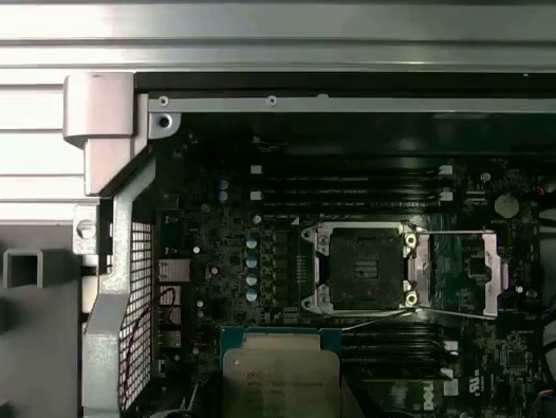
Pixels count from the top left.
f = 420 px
- Estimate, in the real 3D scene, the distance from the open socket near (362, 269) to point (254, 64). Round it. Write numbers in words.
- Eight inches.
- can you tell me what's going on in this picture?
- it's a top-down view into an open computer case with a dark motherboard, an open cpu socket and a processor chip near the bottom edge.
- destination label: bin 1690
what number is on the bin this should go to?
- it should go to bin 1690.
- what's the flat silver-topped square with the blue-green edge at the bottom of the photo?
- it's a computer processor, or cpu.
- hey which is further back, point (103, 241) or point (449, 382)
- Point (449, 382).
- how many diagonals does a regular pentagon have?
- a regular pentagon has five diagonals.
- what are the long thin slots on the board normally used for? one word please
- memory
- For this image, determine the depth of the open socket near (362, 269). Round it. Write numbers in words.
- Thirteen inches.
